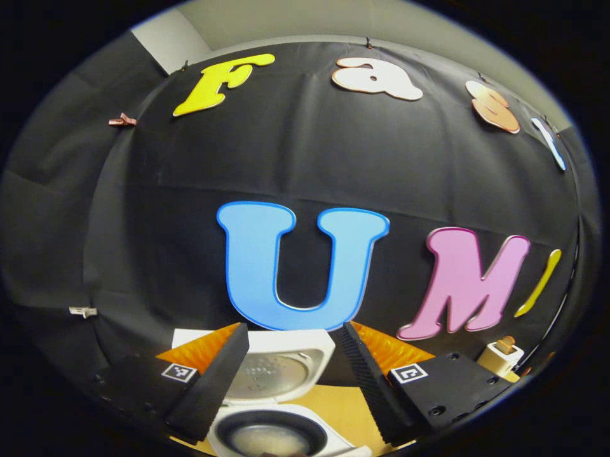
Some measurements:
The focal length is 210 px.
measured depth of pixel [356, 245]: 0.362 meters
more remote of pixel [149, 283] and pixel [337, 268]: Pixel [149, 283]
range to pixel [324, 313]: 0.373 meters
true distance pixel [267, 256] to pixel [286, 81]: 0.487 meters
